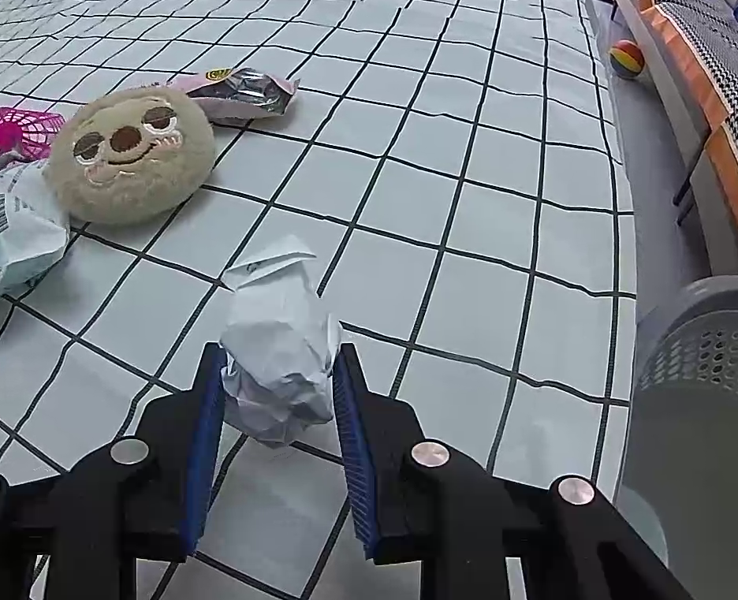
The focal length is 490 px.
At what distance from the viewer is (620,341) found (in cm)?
16.9

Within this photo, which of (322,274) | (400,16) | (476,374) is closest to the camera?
(476,374)

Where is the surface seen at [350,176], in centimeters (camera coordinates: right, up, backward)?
(-0.8, 5.7, -22.0)

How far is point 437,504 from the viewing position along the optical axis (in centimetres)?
7.3

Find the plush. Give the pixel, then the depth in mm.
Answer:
(130,154), 173 mm

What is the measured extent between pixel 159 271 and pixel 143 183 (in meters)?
0.037

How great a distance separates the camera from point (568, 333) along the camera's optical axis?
6.84 inches

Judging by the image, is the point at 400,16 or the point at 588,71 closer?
the point at 588,71

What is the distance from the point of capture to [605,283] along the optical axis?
0.186 metres

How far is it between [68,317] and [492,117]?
23.6 cm

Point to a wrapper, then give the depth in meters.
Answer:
[248, 95], 0.219 meters

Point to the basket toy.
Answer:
[12, 135]

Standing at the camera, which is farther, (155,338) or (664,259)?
(664,259)

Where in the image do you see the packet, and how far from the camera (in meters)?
(0, 241), 0.143 meters

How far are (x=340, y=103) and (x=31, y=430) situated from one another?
0.224 metres

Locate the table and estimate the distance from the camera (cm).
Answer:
(434, 123), 24.7 cm

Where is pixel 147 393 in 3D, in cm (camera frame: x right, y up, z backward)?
(-7.5, -3.4, -15.3)

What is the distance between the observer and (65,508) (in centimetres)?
5.8

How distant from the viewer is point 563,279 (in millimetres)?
189

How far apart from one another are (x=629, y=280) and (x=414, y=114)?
14.3cm

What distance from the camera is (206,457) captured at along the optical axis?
0.081 m

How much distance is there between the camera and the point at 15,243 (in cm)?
14.5
